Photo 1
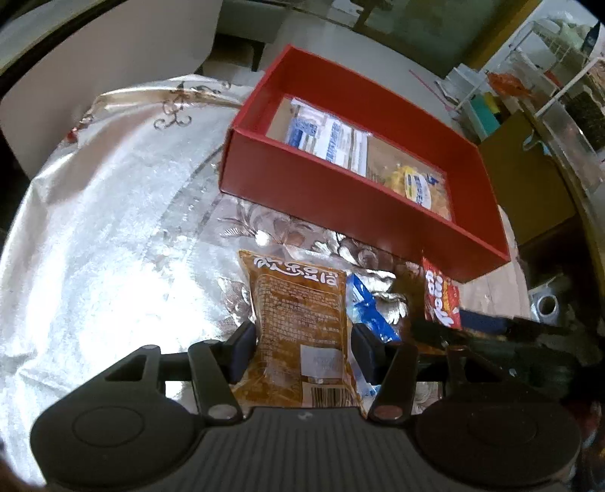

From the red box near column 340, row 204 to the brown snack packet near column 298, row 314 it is 10.0 cm.
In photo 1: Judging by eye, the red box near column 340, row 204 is 21.4 cm from the camera.
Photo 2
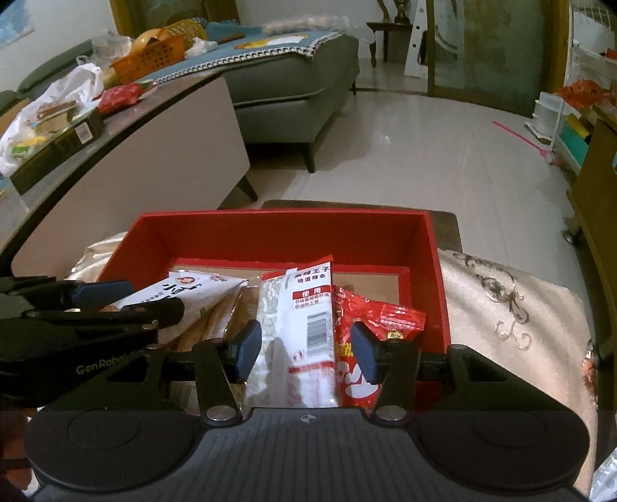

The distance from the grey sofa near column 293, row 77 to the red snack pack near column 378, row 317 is 66.5 cm.
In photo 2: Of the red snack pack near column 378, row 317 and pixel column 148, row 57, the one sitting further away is pixel column 148, row 57.
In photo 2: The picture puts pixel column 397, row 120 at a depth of 111.9 cm.
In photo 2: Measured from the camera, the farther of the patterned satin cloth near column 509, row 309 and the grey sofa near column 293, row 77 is the grey sofa.
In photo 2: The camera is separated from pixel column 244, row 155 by 70.9 cm.
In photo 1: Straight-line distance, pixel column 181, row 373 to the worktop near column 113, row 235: 14.6 cm.
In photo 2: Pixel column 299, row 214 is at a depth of 23.6 cm.
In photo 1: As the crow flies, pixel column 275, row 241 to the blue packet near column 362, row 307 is 8.7 cm.
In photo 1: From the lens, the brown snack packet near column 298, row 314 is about 15.4 cm away.
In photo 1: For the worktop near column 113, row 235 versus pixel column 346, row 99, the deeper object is pixel column 346, row 99.
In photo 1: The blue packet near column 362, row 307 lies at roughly 21.6 cm from the camera.
